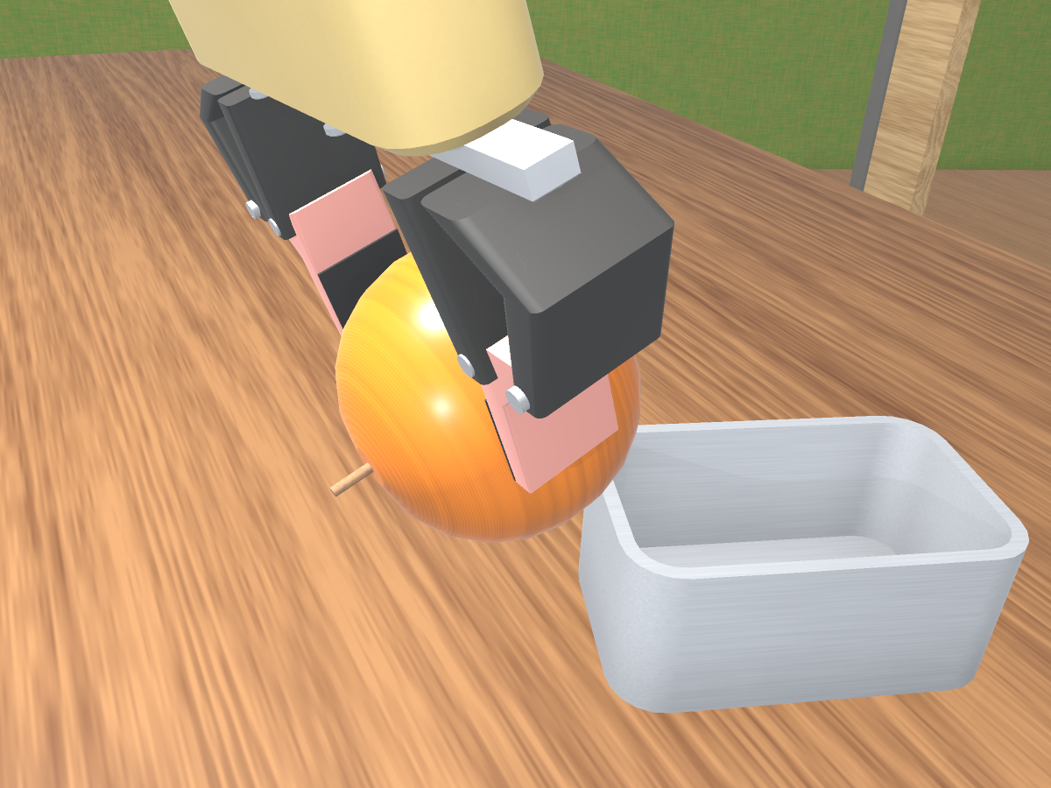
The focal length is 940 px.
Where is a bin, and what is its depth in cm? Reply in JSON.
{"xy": [793, 606], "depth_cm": 31.7}
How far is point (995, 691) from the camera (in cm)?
35.2
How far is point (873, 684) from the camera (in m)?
0.344
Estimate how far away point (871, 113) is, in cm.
274.0
